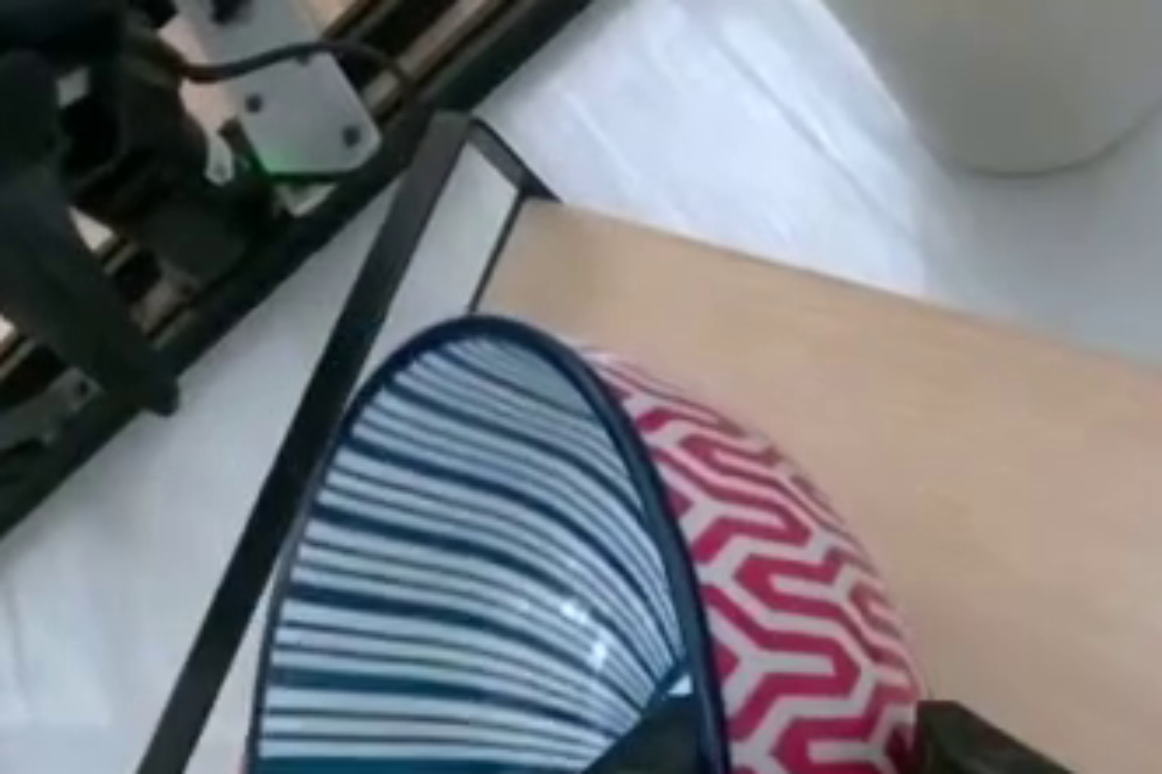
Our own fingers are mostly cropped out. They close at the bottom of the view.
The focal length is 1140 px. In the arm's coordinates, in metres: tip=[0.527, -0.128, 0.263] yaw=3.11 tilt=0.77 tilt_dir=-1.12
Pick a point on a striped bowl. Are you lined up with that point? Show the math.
Striped bowl: pixel (698, 600)
Going straight down, the gripper lands at: (800, 743)
Gap right in the image ≈ -0.004 m
Gap up in the image ≈ 0.011 m
Image right, in the arm's axes = (cos(yaw), sin(yaw)) = (cos(3.11), sin(3.11)) = (-1.000, 0.032)
Image up, in the arm's axes = (-sin(yaw), cos(yaw)) = (-0.032, -1.000)
Move = gap right × image right + gap up × image up = -0.004 × (-1.000, 0.032) + 0.011 × (-0.032, -1.000) = (0.004, -0.011) m
Target = tip + move = (0.527, -0.128) + (0.004, -0.011) = (0.531, -0.139) m
Distance to move = √(0.004² + (-0.011)²) = 0.012 m
Lined up (within 0.02 m)? 0.012 < 0.02, so yes
